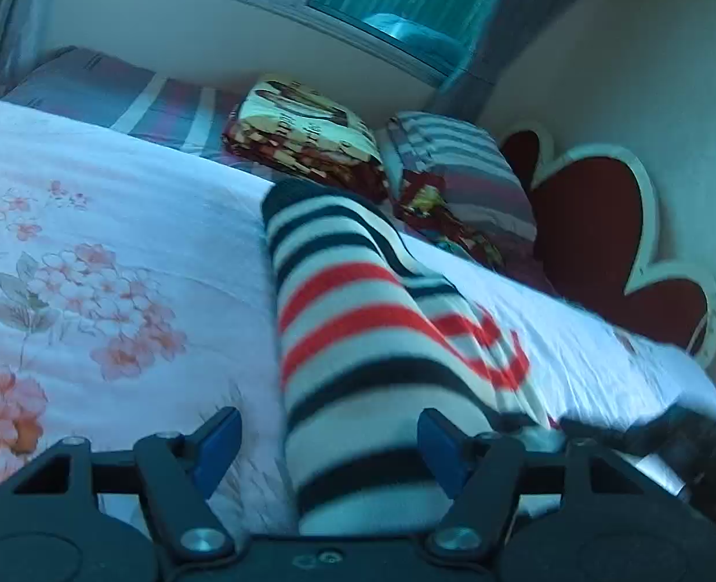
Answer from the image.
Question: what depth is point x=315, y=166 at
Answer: In this image, the depth of point x=315, y=166 is roughly 117.2cm.

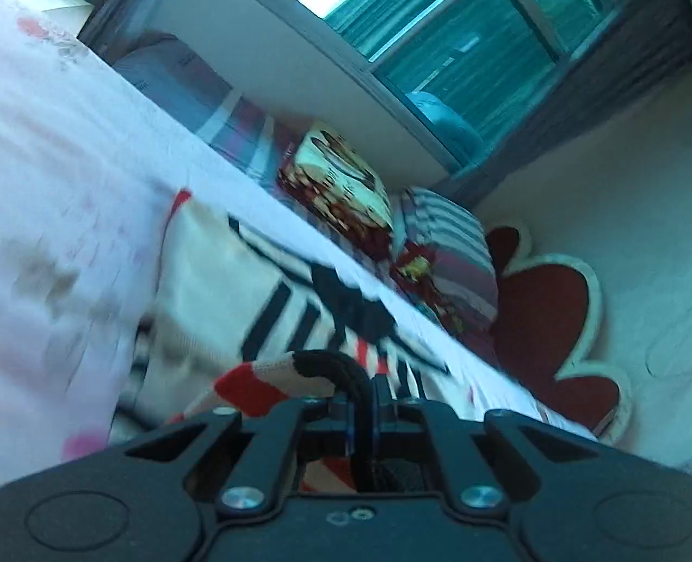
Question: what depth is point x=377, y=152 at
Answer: In this image, the depth of point x=377, y=152 is roughly 190.3cm.

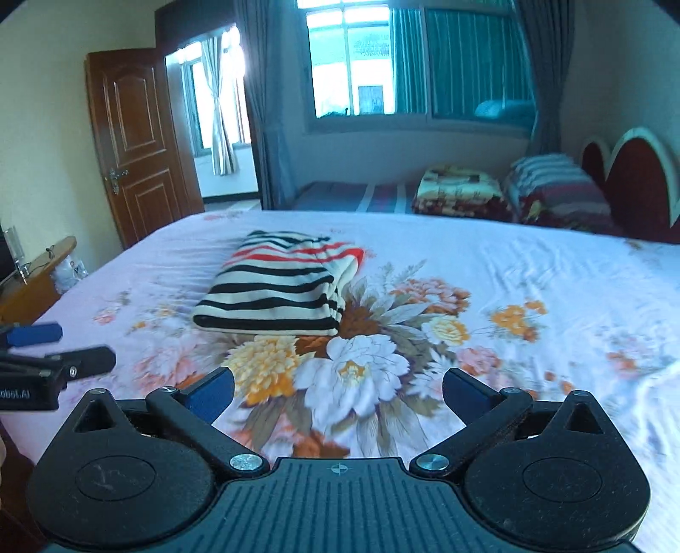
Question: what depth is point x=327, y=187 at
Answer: In this image, the depth of point x=327, y=187 is roughly 202.1cm.

